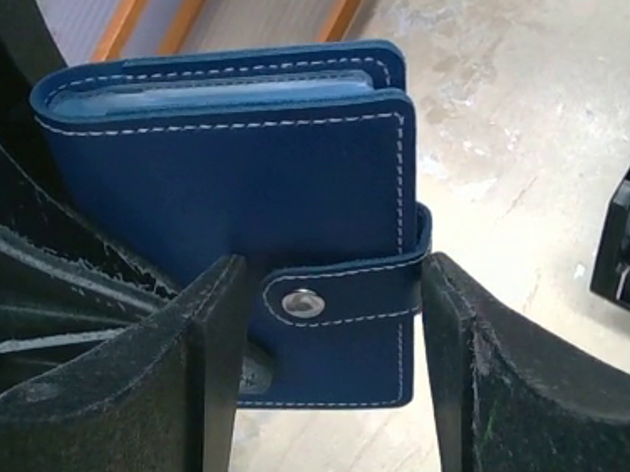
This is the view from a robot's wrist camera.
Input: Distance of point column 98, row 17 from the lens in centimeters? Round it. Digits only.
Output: 51
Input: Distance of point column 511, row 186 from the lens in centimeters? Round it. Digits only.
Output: 41
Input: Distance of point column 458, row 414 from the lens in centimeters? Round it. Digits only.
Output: 10
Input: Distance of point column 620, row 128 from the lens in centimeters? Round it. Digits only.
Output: 38
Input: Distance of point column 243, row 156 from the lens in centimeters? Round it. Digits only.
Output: 13
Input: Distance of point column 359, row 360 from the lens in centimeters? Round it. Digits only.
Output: 17
